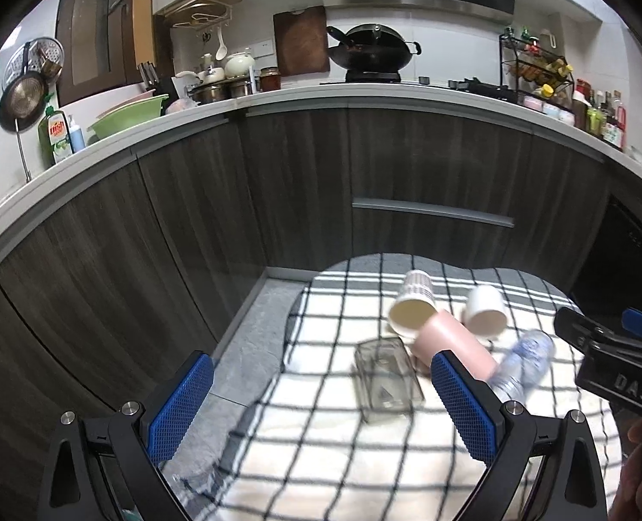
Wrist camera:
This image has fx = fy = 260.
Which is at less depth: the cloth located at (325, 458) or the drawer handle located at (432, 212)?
cloth
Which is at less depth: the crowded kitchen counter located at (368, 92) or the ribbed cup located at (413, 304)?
ribbed cup
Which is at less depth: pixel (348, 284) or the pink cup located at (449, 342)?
pink cup located at (449, 342)
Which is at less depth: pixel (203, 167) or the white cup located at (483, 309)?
white cup located at (483, 309)
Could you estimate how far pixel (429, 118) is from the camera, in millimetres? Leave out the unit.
650
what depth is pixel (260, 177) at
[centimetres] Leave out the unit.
92.3
